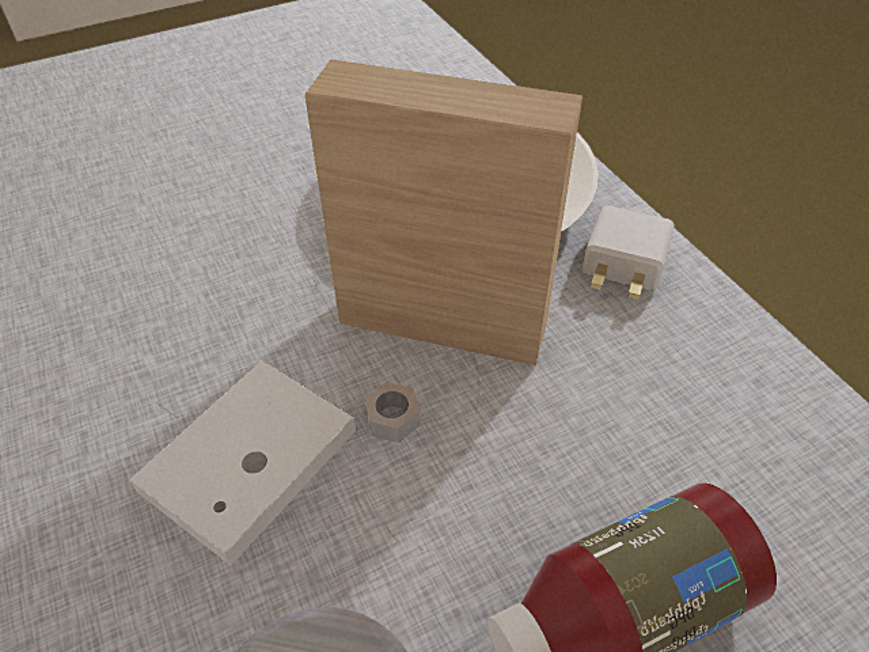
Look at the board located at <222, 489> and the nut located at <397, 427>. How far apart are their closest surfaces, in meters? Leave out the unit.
0.007
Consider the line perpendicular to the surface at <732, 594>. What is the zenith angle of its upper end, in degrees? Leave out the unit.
55
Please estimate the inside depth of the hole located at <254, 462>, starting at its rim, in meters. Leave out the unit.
0.011
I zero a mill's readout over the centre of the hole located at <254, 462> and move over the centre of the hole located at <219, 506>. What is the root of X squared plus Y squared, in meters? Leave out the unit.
0.027
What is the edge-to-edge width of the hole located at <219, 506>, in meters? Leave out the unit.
0.006
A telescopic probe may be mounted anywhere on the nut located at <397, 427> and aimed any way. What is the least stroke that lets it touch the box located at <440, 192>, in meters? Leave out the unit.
0.042
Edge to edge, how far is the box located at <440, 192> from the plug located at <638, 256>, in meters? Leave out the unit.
0.035
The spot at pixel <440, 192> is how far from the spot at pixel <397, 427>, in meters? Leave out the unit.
0.117
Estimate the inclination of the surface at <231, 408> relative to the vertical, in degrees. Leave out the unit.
90
